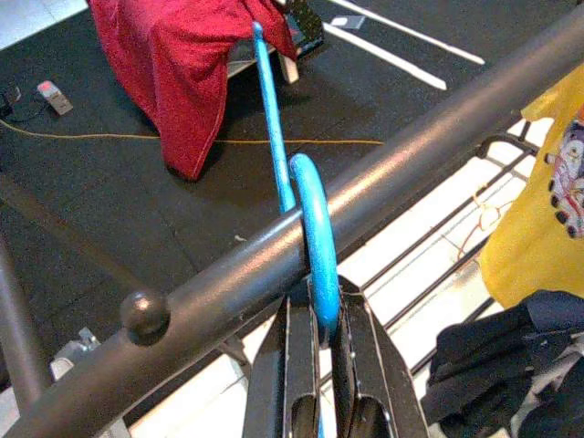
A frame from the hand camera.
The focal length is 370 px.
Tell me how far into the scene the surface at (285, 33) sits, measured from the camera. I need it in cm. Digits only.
116.9
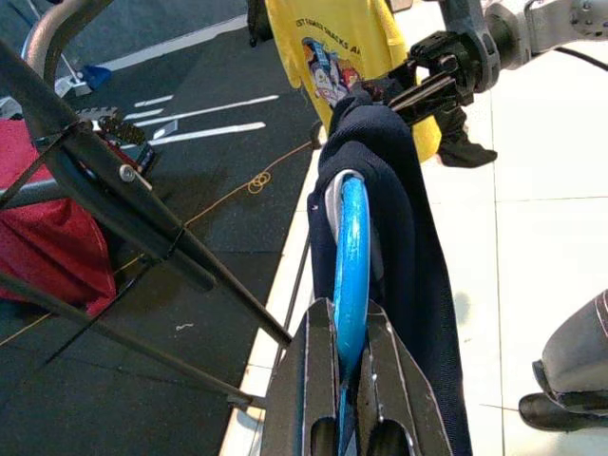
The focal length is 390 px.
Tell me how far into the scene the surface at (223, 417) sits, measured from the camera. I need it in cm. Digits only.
101.5
